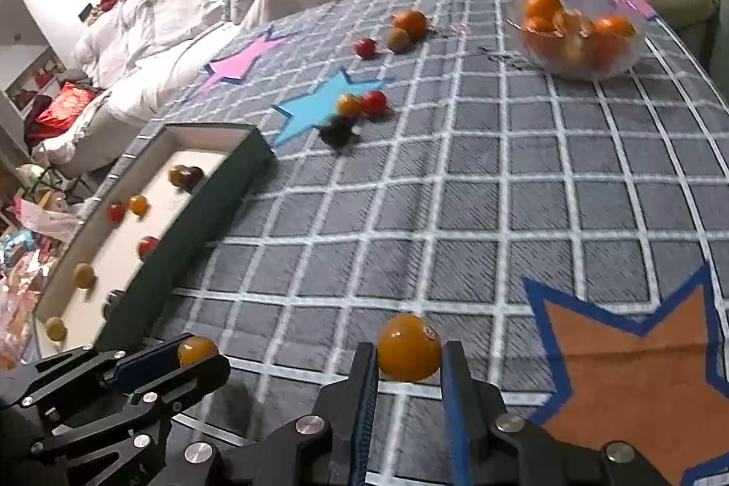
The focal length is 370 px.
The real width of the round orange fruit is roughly 2.1 centimeters.
